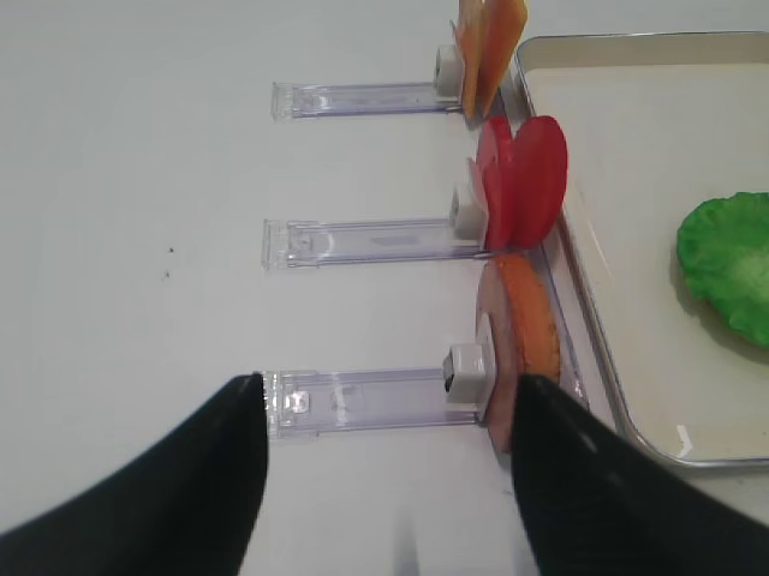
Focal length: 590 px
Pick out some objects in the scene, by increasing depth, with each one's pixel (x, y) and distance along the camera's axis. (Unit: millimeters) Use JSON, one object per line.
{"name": "brown toy patty", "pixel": [511, 292], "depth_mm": 265}
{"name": "clear plastic rail", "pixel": [297, 403], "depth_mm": 332}
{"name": "red toy tomato slice", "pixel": [541, 157], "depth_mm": 345}
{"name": "red toy tomato slice", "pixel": [494, 160], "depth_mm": 350}
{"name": "green toy lettuce", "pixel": [722, 246], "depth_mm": 372}
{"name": "clear plastic rail", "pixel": [286, 244], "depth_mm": 398}
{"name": "orange toy cheese slice", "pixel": [505, 21], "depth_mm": 405}
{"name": "orange toy cheese slice", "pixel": [469, 30], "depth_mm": 429}
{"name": "beige tray", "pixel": [656, 127], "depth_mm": 463}
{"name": "clear plastic rail", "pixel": [288, 101], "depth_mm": 486}

